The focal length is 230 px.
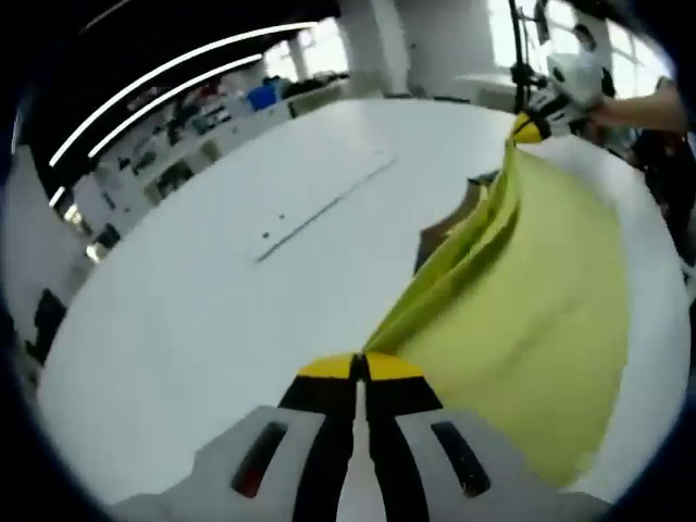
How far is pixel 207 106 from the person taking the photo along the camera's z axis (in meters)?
3.996

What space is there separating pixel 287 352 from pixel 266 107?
2442 millimetres

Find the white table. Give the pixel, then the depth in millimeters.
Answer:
[218, 294], 204 millimeters

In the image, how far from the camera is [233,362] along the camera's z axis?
150mm

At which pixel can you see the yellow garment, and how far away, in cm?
(522, 305), 13.3 cm

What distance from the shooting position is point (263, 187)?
0.352 meters

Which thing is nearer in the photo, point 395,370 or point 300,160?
point 395,370

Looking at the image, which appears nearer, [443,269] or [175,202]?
[443,269]

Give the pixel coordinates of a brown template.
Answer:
(445,231)

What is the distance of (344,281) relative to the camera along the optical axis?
0.189 metres

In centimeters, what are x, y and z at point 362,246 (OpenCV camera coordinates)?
(0.4, -0.8, 21.3)

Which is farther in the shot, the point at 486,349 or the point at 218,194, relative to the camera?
the point at 218,194

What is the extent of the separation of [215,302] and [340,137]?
411mm

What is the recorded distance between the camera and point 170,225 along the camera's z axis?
14.43 inches

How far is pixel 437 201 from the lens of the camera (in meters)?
0.238

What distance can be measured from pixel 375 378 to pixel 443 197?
0.702 feet

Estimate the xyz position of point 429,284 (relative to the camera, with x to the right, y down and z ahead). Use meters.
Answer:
(0.049, 0.020, 0.152)

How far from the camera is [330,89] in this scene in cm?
205.1

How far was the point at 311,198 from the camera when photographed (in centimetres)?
29.1

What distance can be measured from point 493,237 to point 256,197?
1.081 ft
